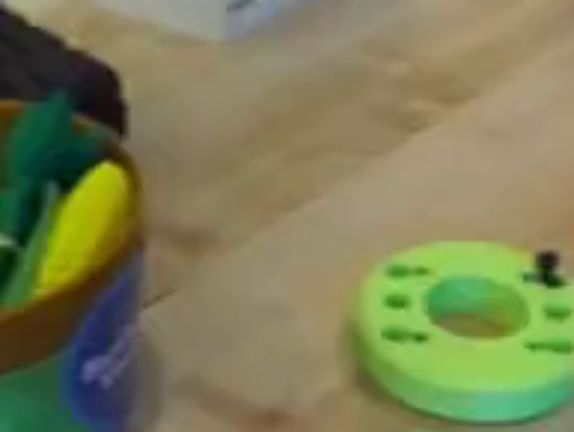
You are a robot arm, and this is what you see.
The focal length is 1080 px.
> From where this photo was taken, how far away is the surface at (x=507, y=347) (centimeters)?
Around 40.8 cm
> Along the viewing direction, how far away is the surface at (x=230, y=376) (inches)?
Around 16.6 in
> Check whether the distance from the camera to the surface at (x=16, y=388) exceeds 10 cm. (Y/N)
Y
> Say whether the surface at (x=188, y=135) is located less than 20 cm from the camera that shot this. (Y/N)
N
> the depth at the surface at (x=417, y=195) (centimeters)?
Around 52.5 cm
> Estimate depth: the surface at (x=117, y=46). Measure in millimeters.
Around 661 mm
